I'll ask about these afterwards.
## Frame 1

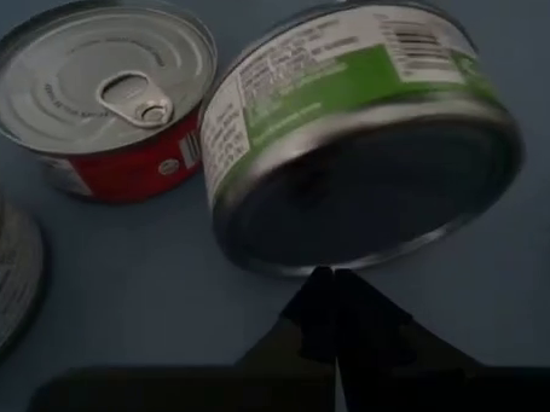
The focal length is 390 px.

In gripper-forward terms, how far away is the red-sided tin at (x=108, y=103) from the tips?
4.9 cm
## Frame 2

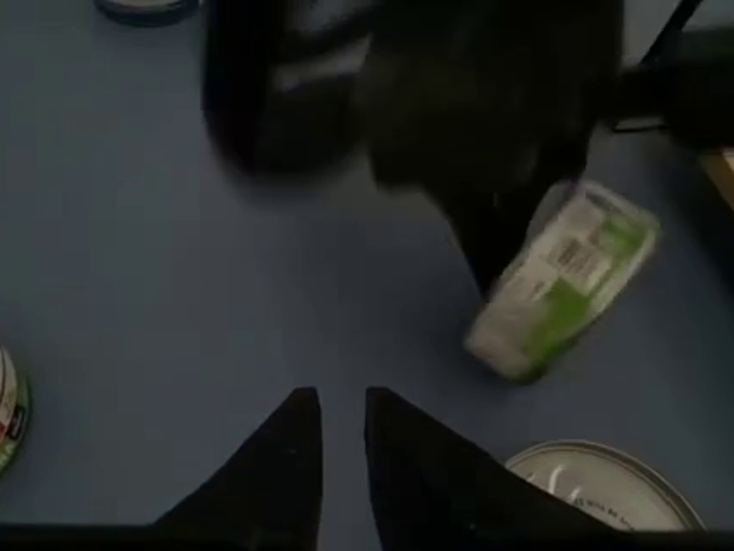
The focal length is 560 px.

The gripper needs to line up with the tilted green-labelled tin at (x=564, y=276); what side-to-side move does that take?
Right: 8.2 cm
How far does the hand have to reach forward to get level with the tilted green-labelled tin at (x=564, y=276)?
8.5 cm
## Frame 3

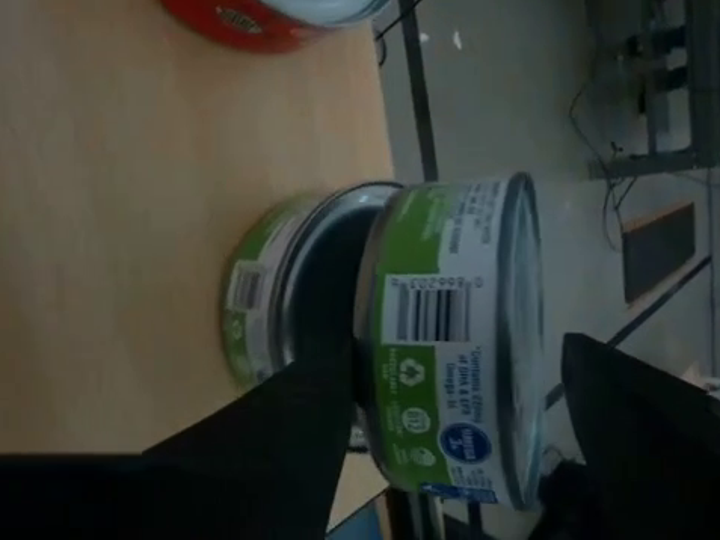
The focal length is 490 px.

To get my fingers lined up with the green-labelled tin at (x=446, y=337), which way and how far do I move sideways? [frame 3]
Left: 0.4 cm
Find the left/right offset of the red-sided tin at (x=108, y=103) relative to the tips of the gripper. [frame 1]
Left: 8.0 cm
